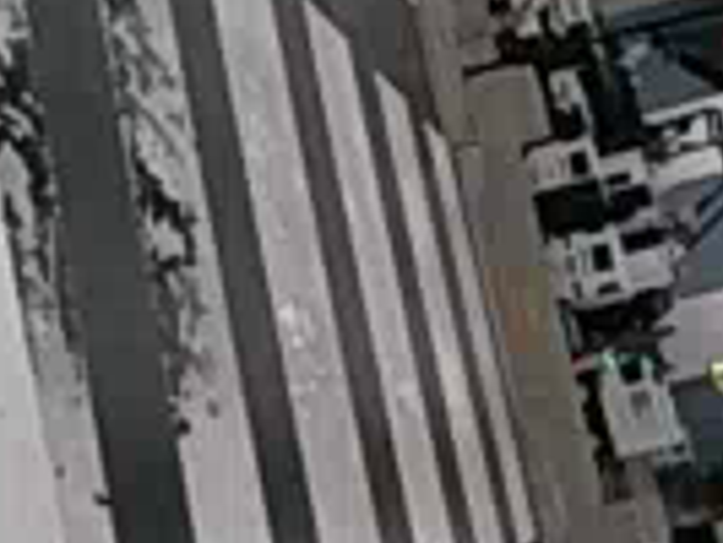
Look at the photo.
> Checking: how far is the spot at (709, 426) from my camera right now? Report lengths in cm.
1457.9 centimetres
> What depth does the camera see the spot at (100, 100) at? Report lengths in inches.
100.0 inches
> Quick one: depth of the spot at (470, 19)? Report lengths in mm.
7676 millimetres
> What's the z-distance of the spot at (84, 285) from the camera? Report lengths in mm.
2265 millimetres
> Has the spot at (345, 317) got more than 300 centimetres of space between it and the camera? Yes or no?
yes
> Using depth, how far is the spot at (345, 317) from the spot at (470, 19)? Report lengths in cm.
429.0 centimetres
